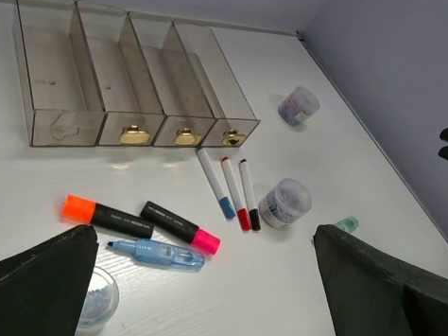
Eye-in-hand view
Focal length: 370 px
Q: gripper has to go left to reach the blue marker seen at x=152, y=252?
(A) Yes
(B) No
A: A
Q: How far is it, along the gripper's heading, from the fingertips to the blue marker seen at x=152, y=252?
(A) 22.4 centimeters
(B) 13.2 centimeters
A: B
